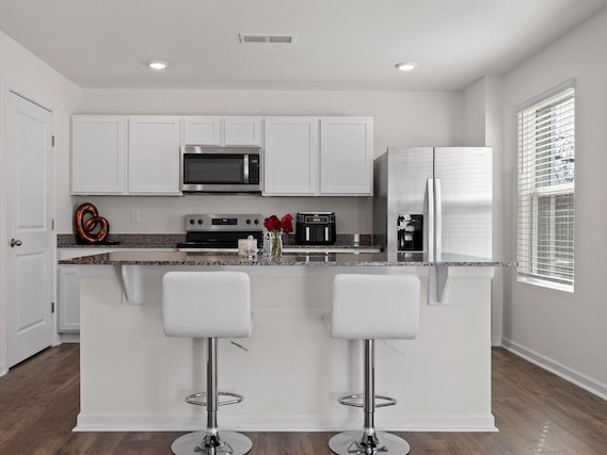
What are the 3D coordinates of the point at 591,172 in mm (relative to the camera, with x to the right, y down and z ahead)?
(1883, -363, 3438)

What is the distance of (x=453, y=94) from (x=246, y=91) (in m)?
2.13

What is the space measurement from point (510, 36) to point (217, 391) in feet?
10.4

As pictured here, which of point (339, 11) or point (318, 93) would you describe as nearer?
point (339, 11)

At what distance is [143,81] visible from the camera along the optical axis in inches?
194

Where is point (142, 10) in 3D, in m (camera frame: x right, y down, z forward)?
(-1.03, -1.39, 3.28)

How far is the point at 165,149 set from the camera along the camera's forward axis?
4.93m

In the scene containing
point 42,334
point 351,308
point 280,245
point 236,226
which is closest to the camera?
point 351,308

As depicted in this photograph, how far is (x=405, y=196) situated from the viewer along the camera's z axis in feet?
14.7

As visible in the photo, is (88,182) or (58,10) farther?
(88,182)

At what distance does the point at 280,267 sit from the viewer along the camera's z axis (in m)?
2.70

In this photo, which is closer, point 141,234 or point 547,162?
point 547,162

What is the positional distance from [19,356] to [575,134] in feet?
14.3

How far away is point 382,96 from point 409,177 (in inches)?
49.4

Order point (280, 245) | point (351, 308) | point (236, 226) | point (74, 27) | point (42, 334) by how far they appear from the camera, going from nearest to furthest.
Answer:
point (351, 308)
point (280, 245)
point (74, 27)
point (42, 334)
point (236, 226)

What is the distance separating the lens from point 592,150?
3427 millimetres

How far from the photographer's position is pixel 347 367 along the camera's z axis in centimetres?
271

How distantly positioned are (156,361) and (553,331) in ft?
9.48

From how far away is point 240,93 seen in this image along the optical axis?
5.24m

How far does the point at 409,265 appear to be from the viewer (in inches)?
96.8

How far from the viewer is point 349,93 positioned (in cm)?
531

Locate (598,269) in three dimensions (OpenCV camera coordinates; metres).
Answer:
(1.89, 0.27, 3.36)

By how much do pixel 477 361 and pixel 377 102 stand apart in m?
3.28
